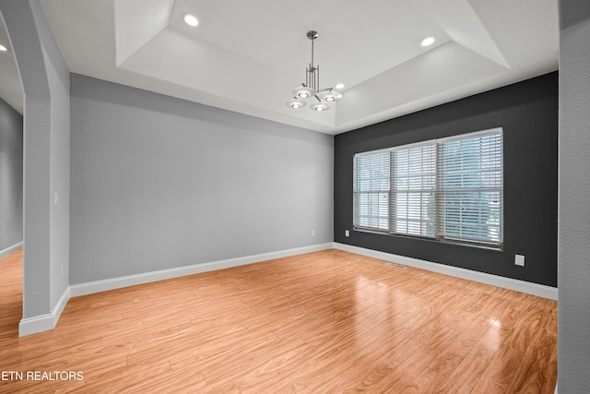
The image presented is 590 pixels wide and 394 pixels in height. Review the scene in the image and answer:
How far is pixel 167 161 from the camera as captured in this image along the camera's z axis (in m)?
3.66

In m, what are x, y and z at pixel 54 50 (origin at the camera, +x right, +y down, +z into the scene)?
(-2.37, -1.45, 2.42)

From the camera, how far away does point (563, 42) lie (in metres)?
1.27

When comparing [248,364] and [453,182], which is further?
[453,182]

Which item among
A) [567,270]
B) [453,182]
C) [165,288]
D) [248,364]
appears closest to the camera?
[567,270]

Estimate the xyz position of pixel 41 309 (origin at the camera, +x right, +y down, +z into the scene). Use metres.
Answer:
(-2.30, 1.02, 2.23)

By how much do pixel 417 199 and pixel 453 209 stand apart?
2.01 feet

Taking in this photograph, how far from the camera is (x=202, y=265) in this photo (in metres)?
3.97

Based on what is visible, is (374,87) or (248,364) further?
(374,87)

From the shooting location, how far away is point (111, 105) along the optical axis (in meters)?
3.24

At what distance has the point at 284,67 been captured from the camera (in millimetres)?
3867

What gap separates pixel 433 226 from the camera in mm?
4148

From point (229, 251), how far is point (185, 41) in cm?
316

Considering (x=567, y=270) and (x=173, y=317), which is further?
(x=173, y=317)

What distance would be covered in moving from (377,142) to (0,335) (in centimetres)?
560

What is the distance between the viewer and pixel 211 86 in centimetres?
354

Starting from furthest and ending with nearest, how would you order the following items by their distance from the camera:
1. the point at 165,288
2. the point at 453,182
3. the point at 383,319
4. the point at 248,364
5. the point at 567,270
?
the point at 453,182 → the point at 165,288 → the point at 383,319 → the point at 248,364 → the point at 567,270

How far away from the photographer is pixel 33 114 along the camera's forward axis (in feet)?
7.09

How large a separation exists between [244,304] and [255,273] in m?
1.14

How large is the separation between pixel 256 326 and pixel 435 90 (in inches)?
152

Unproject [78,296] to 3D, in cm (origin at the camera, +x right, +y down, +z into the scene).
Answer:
(-263, 121, 299)

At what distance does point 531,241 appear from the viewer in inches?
124

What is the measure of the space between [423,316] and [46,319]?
3591mm
